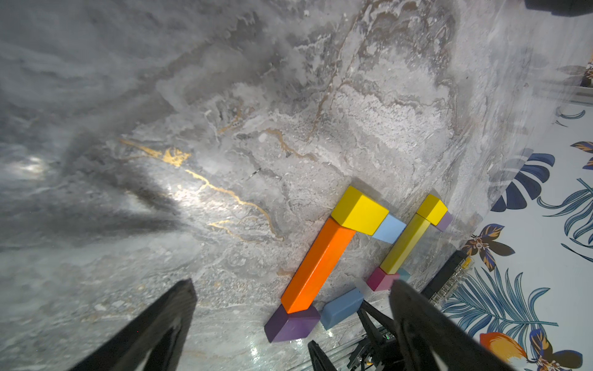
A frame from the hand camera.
Tell me which way, left or right, the TCP should go for the yellow block at (359,210).
right
